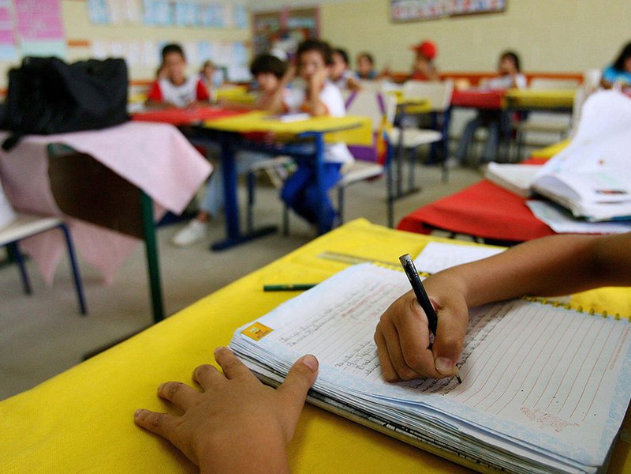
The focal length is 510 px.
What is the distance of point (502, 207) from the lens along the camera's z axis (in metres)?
1.09

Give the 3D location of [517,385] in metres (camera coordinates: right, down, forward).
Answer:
(0.18, 0.13, 0.45)

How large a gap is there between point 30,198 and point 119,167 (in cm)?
44

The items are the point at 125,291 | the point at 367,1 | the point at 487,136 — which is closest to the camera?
the point at 125,291

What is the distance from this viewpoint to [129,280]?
2.55 m

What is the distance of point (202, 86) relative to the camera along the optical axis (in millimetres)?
4206

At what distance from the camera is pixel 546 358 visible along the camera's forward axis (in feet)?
1.62

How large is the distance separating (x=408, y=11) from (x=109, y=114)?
5.67 m

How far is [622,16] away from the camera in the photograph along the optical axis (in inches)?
204

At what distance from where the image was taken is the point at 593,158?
1274mm

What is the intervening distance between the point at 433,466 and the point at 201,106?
3529 millimetres

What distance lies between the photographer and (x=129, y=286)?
2482mm

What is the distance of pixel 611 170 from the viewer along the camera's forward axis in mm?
1245

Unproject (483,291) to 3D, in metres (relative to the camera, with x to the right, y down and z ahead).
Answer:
(0.19, 0.06, 0.59)

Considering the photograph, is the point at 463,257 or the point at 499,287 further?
the point at 463,257

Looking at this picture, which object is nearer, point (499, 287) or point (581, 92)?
point (499, 287)

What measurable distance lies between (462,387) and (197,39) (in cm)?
736

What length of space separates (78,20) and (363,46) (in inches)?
143

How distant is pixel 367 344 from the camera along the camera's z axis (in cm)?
53

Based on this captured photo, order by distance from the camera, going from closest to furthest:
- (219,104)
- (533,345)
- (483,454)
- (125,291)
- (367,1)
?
(483,454), (533,345), (125,291), (219,104), (367,1)

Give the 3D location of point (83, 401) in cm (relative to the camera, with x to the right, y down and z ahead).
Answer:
(-22, 16, 49)

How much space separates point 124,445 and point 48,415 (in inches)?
3.7

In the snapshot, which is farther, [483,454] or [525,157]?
[525,157]
